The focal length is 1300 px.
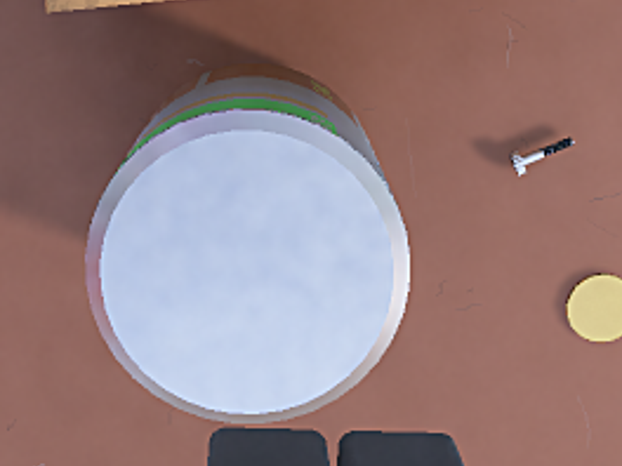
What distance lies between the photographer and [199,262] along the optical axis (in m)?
0.29

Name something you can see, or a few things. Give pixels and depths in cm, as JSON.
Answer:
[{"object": "bolt", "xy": [540, 154], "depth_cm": 39.3}, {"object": "coin", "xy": [601, 307], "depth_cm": 40.8}, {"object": "can", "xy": [248, 248], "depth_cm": 29.0}]

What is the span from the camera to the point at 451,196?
0.40 meters

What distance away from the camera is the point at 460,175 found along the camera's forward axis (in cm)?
39.9

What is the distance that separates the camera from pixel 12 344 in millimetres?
408

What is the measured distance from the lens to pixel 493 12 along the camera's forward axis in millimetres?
388
